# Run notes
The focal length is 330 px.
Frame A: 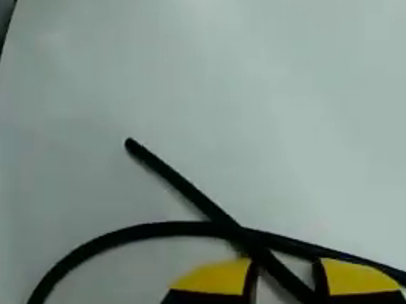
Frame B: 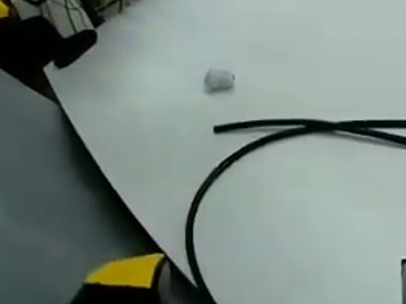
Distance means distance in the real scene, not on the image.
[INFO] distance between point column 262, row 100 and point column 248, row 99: 0.6 inches
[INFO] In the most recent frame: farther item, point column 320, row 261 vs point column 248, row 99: Point column 248, row 99
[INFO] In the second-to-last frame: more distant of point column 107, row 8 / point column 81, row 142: Point column 107, row 8
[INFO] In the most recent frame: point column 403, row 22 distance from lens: 13.3 inches
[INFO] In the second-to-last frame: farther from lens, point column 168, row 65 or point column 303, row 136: Point column 168, row 65
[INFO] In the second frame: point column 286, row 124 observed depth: 11.6 inches
